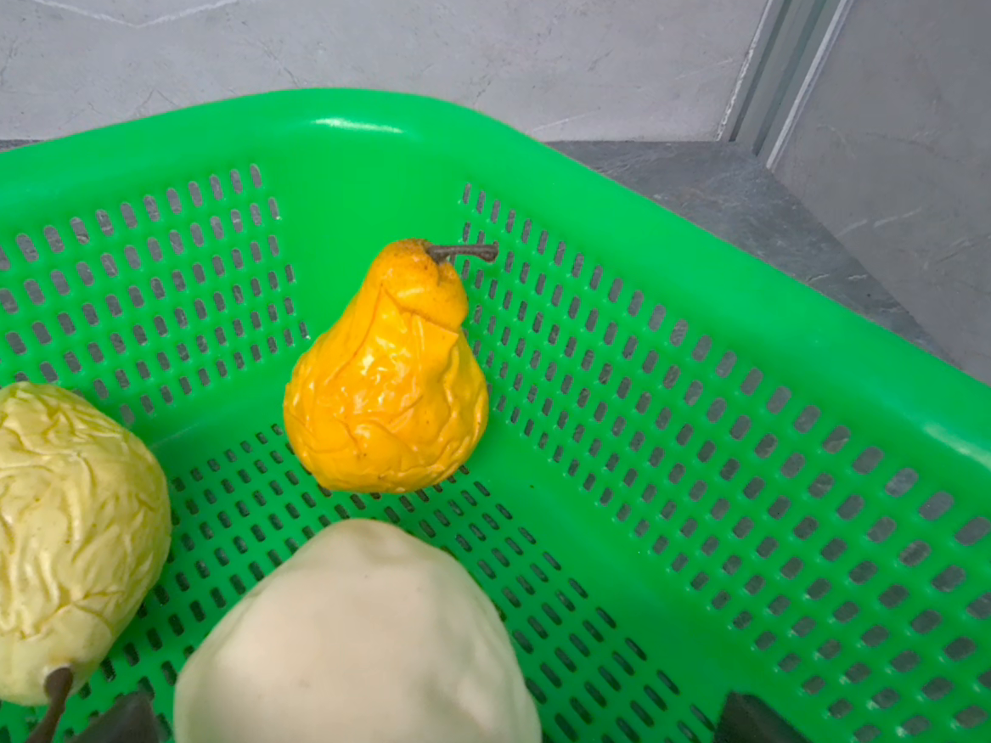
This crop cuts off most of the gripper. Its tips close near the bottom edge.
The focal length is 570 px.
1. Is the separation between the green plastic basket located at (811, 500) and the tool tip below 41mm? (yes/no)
no
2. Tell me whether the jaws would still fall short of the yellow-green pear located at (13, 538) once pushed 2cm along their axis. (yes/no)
yes
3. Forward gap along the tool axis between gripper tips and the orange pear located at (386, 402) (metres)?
Around 0.088m forward.
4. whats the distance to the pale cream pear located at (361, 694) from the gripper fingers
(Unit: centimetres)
That's about 1.6cm.
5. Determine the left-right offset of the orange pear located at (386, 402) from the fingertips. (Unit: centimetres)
Approximately 2.0cm left.
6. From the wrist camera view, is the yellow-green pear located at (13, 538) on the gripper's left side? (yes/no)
yes
